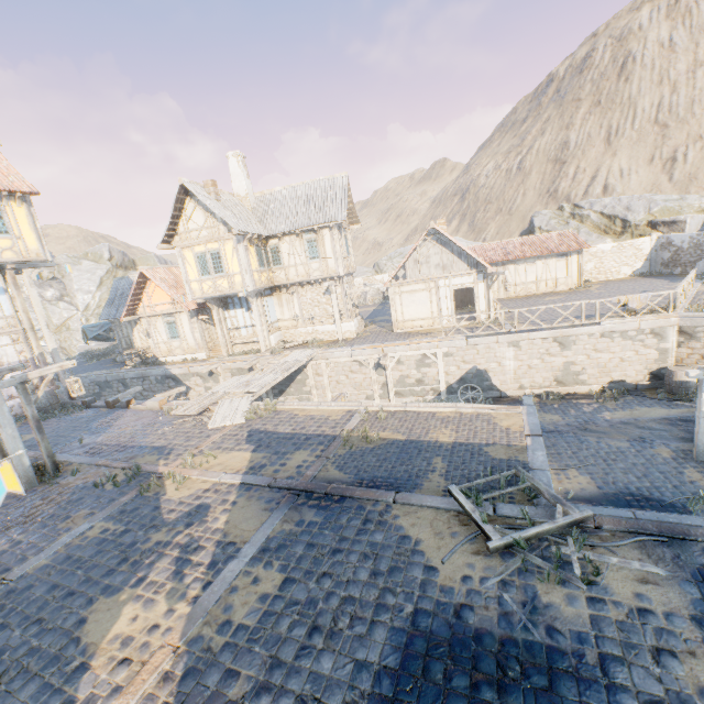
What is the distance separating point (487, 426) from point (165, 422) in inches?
430

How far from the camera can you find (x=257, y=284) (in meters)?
20.3

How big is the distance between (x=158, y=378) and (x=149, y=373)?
69cm

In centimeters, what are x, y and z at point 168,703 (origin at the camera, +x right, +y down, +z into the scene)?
(-206, 396, 396)

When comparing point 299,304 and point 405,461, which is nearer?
point 405,461

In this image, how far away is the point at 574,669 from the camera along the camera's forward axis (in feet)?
12.1

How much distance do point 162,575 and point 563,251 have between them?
30.1 m

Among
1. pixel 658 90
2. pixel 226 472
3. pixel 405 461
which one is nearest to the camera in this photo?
pixel 405 461

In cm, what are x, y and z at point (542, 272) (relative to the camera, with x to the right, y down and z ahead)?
(1505, -629, 2775)

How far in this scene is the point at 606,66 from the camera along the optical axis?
6450 centimetres

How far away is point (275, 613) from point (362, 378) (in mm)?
15016

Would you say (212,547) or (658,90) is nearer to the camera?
(212,547)

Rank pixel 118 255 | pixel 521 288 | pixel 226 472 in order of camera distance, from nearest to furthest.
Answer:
1. pixel 226 472
2. pixel 521 288
3. pixel 118 255

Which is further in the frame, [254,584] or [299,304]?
[299,304]

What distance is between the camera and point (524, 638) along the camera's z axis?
13.3ft

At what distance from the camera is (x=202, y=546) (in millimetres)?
6320

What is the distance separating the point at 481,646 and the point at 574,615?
1.21m

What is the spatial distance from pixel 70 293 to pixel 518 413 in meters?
53.8

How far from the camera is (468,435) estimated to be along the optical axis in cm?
869

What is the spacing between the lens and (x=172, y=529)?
6.90 meters

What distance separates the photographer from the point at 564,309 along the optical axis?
20.9m

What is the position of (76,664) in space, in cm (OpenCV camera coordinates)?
(-357, 406, 456)

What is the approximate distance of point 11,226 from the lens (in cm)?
1577
